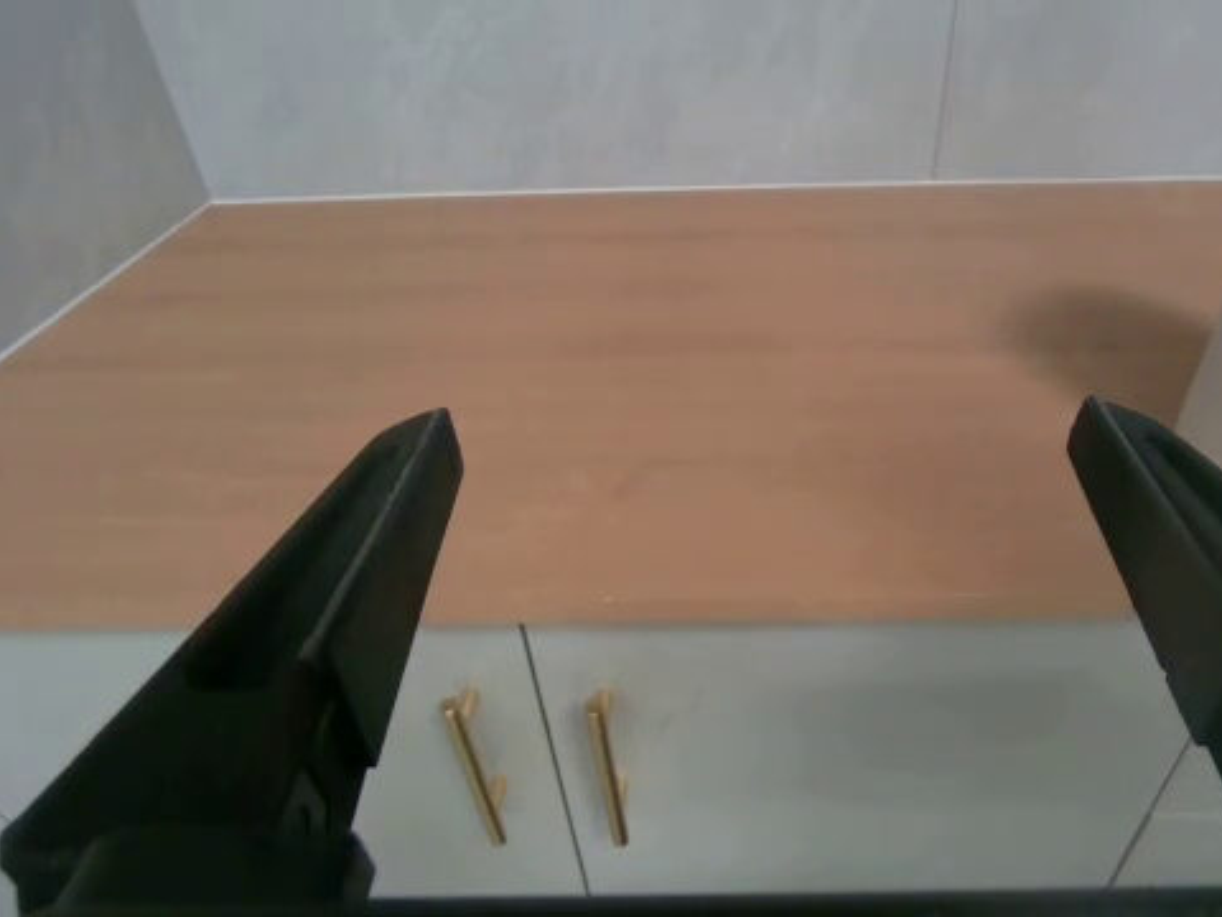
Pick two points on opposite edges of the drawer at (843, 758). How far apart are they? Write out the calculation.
Actual span: about 40.0 cm
Edge pixels: (560, 762), (1176, 754)
Apparent span = sqrt((1176 - 560)^2 + (762 - 754)^2) = 616 px
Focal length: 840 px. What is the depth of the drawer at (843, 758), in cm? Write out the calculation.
Distance = focal length * actual span / apparent span = 840 * 40.0 / 616 = 54.5 cm
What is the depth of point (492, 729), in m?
0.517
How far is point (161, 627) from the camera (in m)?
0.438
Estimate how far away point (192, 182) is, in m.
0.855
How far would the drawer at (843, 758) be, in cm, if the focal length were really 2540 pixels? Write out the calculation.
Distance = focal length * actual span / apparent span = 2540 * 40.0 / 616 = 164.9 cm
